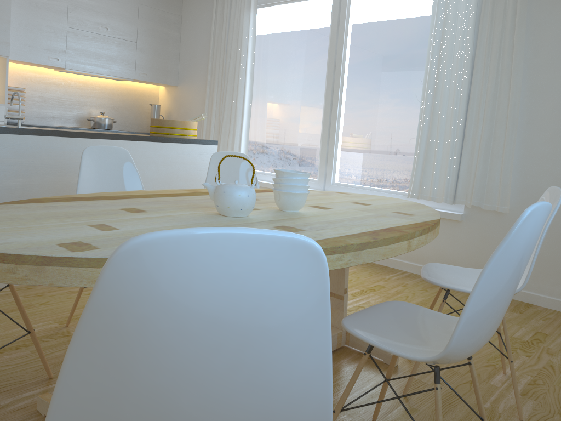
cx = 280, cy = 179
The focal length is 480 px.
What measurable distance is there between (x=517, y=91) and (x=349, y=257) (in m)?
2.59

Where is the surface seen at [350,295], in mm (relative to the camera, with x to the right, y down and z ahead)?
(469, 773, 3254)

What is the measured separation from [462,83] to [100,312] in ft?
11.5

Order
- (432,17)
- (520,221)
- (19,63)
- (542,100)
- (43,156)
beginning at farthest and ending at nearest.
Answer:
(19,63) → (432,17) → (542,100) → (43,156) → (520,221)

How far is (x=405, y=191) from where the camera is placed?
13.5 ft

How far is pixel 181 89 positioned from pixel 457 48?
11.4 ft

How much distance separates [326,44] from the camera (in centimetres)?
463

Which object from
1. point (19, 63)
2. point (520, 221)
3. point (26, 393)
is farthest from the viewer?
point (19, 63)

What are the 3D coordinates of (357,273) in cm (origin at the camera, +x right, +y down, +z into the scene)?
(61, 74, 382)

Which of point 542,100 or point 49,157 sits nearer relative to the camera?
point 49,157

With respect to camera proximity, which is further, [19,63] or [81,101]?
[81,101]

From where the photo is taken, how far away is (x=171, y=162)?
367 cm

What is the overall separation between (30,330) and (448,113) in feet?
10.0

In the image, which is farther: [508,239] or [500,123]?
[500,123]

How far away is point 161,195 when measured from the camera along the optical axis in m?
2.08

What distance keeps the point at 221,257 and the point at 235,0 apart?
510 centimetres

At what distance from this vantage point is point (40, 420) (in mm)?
1636

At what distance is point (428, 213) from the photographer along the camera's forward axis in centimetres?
217

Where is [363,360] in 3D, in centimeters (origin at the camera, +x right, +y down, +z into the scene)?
(25, 54, 144)

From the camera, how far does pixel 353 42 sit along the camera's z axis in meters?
4.43

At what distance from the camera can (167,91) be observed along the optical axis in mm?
6160

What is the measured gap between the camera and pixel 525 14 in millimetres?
3326

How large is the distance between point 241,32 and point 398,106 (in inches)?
77.9
